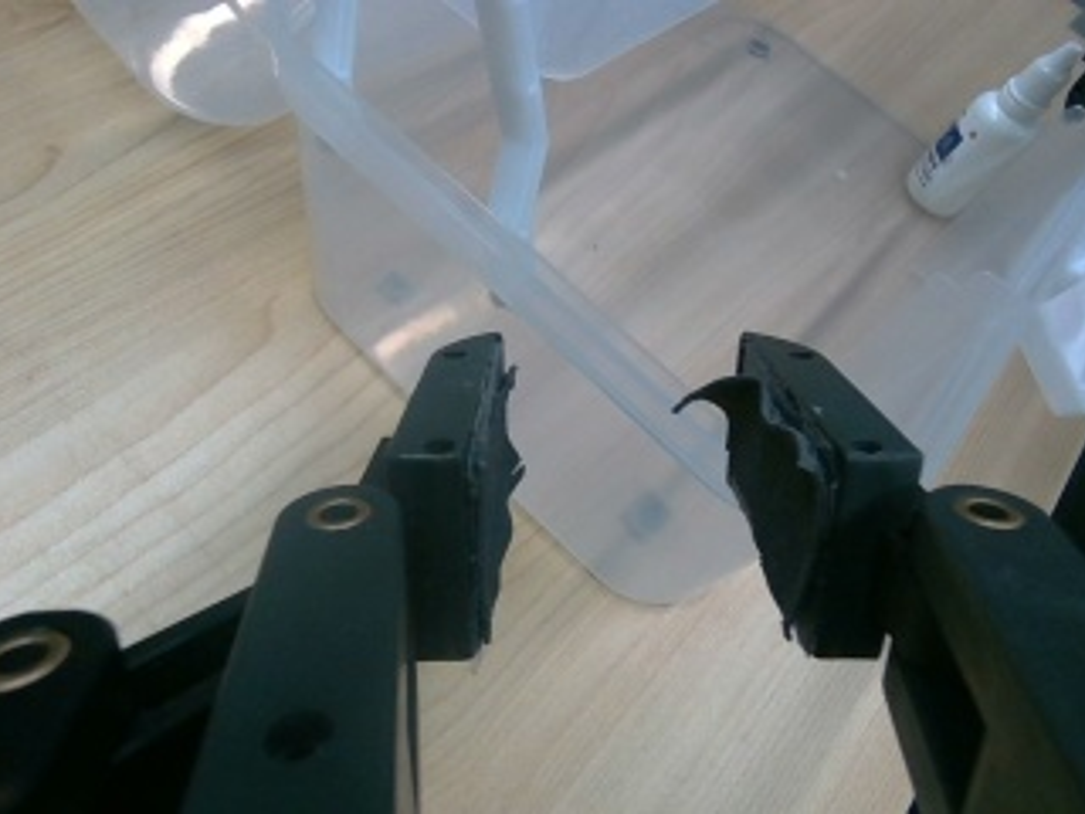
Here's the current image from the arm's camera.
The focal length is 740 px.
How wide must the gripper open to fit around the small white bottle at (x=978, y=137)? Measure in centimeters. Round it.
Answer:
About 3 cm across.
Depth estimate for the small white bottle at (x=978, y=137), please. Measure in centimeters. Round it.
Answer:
Maybe 32 cm.
